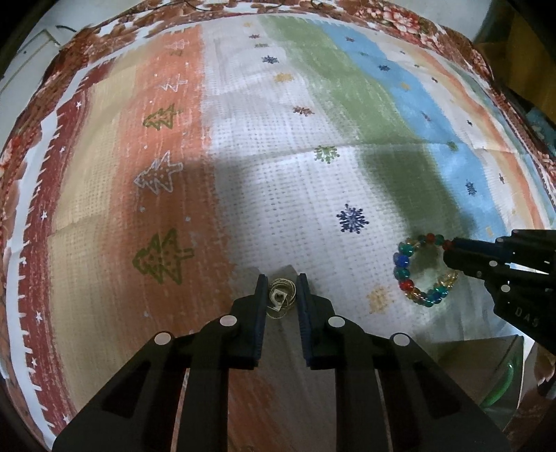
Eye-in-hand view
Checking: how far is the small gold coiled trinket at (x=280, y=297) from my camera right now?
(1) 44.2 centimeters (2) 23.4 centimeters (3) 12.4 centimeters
(3) 12.4 centimeters
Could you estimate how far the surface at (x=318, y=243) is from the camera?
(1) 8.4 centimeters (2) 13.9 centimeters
(2) 13.9 centimeters
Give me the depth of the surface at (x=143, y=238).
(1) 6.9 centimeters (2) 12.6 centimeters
(2) 12.6 centimeters
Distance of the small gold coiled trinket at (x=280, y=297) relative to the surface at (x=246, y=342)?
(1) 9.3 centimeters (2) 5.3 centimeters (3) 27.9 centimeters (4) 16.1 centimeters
(2) 5.3 centimeters
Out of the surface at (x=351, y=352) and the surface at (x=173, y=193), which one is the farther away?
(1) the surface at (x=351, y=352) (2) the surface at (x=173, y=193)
(2) the surface at (x=173, y=193)
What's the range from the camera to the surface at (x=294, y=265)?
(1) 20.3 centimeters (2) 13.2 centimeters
(2) 13.2 centimeters
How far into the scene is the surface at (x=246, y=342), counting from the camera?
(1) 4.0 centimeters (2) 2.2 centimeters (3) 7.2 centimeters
(3) 7.2 centimeters
